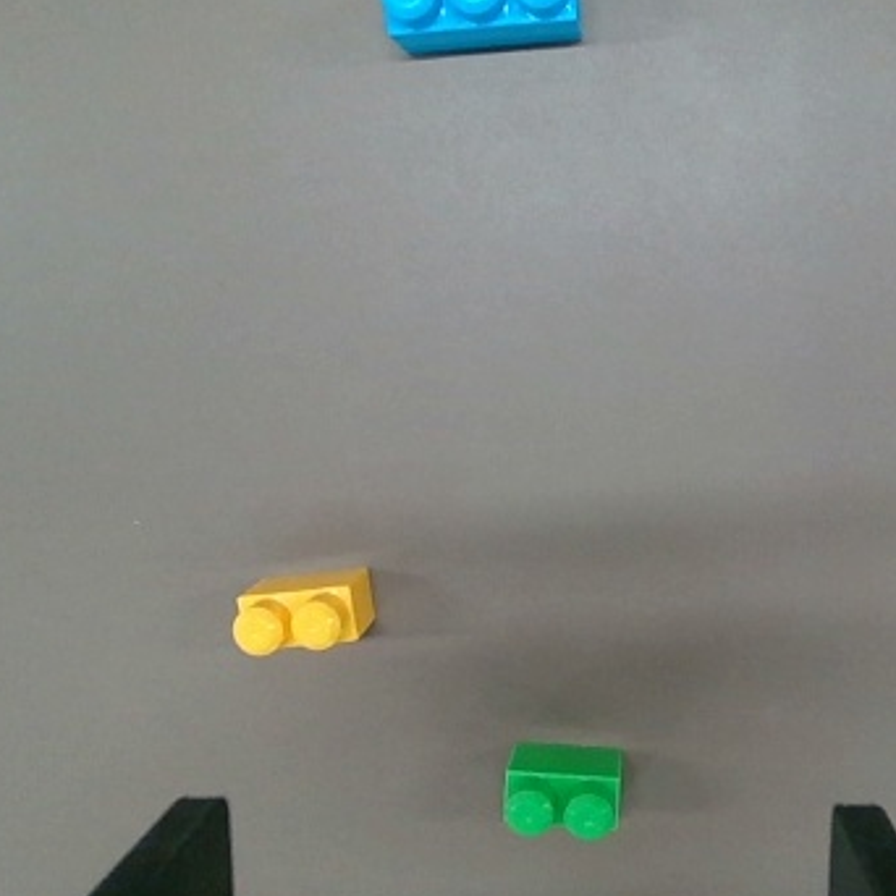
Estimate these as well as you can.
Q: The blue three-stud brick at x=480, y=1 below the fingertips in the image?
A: No.
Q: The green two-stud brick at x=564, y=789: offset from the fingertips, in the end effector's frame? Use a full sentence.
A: The fingertips will meet the green two-stud brick at x=564, y=789 after a gripper-frame move of 1.0 cm left, 15.8 cm down and 36.7 cm forward.
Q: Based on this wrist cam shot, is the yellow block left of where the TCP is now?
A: Yes
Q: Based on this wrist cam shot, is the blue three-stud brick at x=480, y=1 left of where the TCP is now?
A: Yes
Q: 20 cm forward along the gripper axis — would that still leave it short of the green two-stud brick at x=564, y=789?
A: Yes
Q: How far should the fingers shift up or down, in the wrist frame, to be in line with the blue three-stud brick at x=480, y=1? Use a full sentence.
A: In gripper coordinates, the vertical delta from the gripper's pointing axis to the blue three-stud brick at x=480, y=1 is 24.3 cm up.
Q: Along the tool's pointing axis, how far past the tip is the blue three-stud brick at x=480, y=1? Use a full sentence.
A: The approach depth from the fingertips to the blue three-stud brick at x=480, y=1 is about 33.9 cm.
